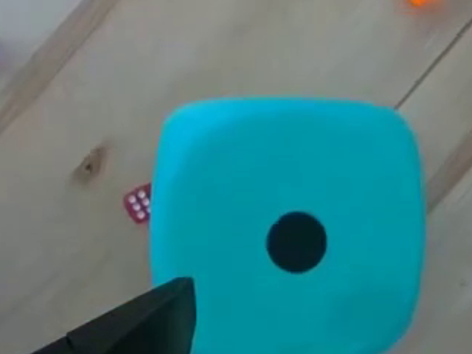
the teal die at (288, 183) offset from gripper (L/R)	15 millimeters to the left
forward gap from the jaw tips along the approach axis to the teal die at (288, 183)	32 millimeters
